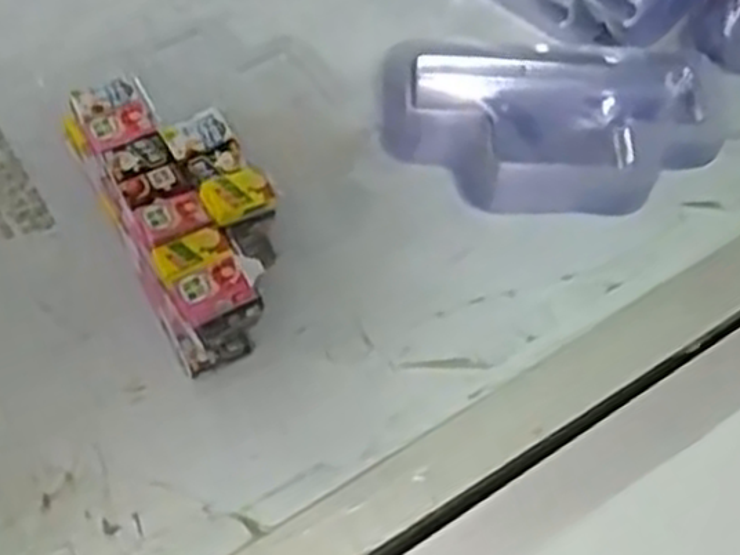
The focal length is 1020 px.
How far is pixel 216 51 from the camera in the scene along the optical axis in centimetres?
46.9

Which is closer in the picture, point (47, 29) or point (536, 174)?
point (536, 174)

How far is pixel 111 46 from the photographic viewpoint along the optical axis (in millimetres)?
466

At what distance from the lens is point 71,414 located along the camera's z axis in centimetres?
37.5

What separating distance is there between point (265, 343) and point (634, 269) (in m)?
0.151

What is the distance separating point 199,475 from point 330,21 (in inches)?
8.96

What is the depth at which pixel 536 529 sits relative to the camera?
0.353 metres

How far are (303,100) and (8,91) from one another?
132 millimetres

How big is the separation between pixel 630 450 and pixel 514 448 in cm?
4.2

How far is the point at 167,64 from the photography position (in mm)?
465

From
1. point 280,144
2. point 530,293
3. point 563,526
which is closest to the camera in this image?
point 563,526

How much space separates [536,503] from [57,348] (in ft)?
0.618

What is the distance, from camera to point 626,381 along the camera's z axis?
38.7cm

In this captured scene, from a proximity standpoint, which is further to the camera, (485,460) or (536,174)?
(536,174)

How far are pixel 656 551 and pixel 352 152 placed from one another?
20.3 centimetres

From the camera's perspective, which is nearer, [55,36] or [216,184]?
[216,184]

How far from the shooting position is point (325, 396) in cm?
38.1

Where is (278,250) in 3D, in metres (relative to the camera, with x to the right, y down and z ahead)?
(-0.037, -0.011, 0.406)

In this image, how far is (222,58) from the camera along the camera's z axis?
0.468 m

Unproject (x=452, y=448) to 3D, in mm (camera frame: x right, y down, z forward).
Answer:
(30, 62, 370)

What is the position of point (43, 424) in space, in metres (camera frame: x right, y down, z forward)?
(-0.120, 0.054, 0.373)

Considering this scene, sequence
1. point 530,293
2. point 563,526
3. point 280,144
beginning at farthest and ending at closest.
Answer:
point 280,144
point 530,293
point 563,526

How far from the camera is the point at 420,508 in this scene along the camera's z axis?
35.7 cm
